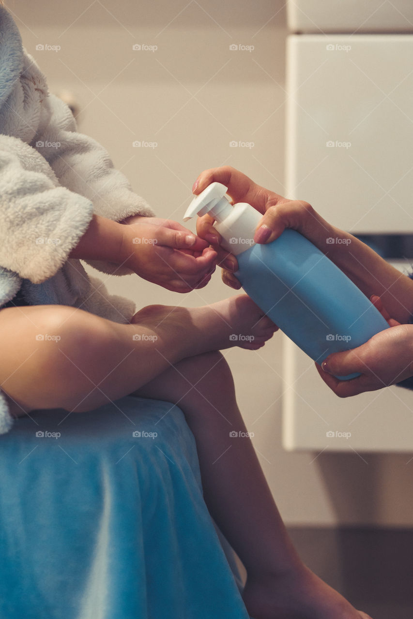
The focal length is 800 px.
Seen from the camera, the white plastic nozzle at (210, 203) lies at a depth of 759 millimetres.
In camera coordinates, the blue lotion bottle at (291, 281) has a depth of 760 millimetres.
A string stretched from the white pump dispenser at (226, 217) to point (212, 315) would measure 122 millimetres.
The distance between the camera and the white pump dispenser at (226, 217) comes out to 765 millimetres.
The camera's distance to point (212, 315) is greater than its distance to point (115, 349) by 134 millimetres.
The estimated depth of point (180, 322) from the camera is 809 millimetres.
